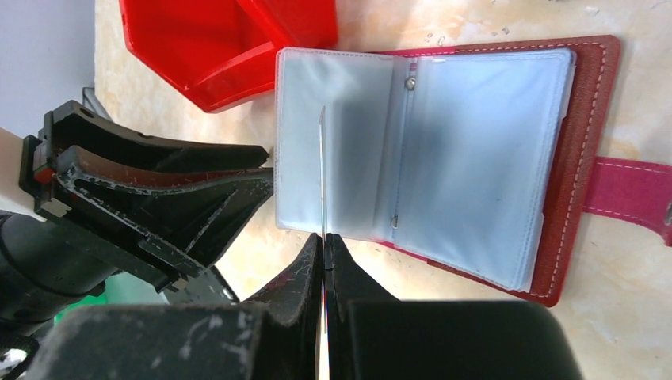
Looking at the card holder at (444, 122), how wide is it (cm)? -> About 12.4 centimetres
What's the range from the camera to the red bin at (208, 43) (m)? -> About 0.246 metres
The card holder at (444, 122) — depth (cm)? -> About 16.4 centimetres
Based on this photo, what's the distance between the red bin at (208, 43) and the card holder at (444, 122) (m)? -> About 0.181 metres
